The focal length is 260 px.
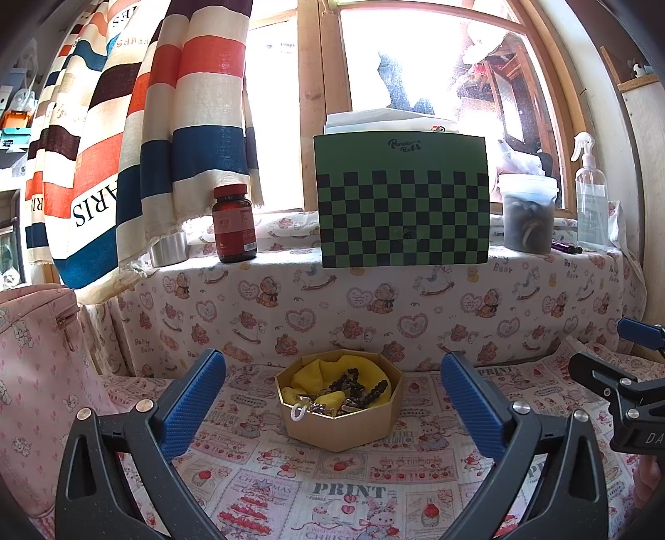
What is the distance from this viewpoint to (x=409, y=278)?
26.9 cm

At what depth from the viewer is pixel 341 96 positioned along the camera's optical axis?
1.231 feet

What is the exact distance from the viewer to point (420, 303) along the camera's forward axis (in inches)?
10.93

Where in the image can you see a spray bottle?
(590,195)

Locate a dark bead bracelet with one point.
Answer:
(358, 384)

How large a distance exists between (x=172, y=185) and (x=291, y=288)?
196 millimetres

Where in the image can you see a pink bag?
(38,374)

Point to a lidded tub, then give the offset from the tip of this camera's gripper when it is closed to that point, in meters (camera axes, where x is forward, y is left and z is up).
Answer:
(528, 214), offset (0.123, -0.259, 0.117)

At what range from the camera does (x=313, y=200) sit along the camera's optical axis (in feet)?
1.384

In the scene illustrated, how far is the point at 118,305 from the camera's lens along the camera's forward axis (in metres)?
0.331

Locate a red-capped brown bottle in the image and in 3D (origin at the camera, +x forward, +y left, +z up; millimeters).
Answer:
(234, 224), at (304, 123, 67)

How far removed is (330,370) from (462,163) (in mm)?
262

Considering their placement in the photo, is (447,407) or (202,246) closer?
(447,407)

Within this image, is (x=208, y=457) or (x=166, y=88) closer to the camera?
(x=208, y=457)

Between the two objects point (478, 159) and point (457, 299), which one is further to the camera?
point (457, 299)

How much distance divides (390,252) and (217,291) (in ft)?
0.709

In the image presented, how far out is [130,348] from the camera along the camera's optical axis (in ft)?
1.095

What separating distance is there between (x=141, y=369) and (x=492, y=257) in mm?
560

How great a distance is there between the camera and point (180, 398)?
2.57 inches

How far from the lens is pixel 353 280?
0.912ft

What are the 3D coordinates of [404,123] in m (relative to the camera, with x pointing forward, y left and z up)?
(0.233, -0.080, 0.167)

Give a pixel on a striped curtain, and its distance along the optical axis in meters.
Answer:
(166, 125), 0.217 meters

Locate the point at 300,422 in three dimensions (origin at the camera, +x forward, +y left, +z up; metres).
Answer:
(0.189, 0.026, -0.122)
